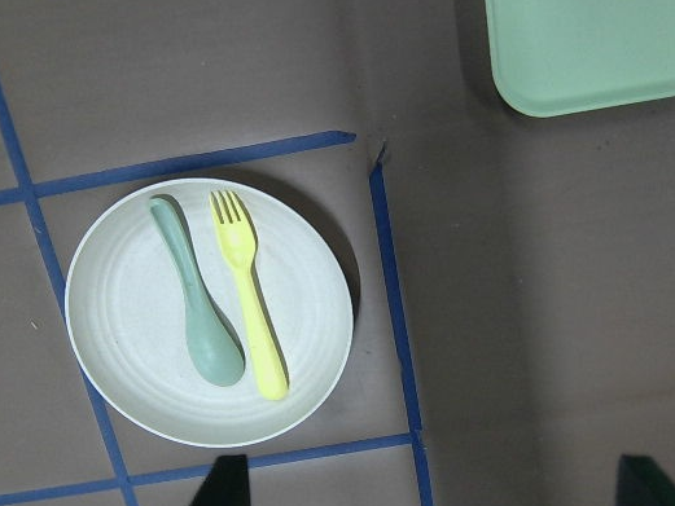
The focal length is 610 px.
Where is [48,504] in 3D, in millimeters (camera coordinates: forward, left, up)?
(501, 235, -205)

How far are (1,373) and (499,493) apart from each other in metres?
0.400

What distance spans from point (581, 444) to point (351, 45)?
13.68 inches

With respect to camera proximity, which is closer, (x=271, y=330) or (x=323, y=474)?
(x=271, y=330)

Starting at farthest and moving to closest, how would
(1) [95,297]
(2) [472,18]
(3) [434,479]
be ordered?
1. (3) [434,479]
2. (1) [95,297]
3. (2) [472,18]

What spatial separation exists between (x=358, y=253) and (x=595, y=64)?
203 mm

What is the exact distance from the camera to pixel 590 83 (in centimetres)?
39.4

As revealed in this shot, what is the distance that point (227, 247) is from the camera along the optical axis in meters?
0.426

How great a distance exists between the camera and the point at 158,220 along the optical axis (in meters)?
0.420

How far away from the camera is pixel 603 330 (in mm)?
440

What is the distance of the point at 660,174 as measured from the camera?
1.343 feet

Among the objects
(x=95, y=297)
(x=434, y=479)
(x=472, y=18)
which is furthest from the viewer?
(x=434, y=479)

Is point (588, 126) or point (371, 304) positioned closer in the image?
point (588, 126)

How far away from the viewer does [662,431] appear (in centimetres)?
46.0

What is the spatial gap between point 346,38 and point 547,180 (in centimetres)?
16.6

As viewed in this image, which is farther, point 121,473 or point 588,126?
point 121,473

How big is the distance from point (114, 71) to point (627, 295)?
38.9cm

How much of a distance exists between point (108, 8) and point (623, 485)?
399 mm

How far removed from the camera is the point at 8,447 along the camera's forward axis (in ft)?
1.603

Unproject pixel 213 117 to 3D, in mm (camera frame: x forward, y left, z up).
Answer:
(415, 83, 91)

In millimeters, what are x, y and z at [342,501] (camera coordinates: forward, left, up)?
(488, -4, -203)

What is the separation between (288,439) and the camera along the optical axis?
47.8 centimetres

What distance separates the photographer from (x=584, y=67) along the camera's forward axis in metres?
0.392
